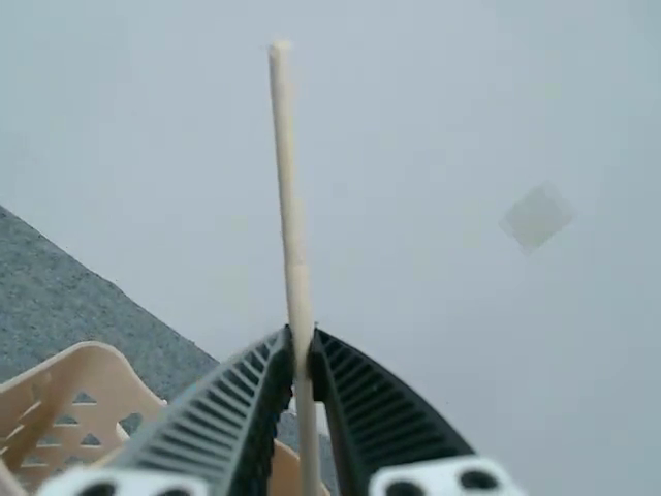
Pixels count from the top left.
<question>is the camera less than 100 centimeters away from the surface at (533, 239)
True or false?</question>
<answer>true</answer>
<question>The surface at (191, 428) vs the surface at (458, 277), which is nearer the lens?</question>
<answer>the surface at (191, 428)</answer>
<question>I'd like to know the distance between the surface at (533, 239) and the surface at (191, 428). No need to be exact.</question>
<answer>56 centimeters</answer>
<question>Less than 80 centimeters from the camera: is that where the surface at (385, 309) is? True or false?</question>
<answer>true</answer>
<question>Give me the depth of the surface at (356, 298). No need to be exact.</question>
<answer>62 centimeters</answer>
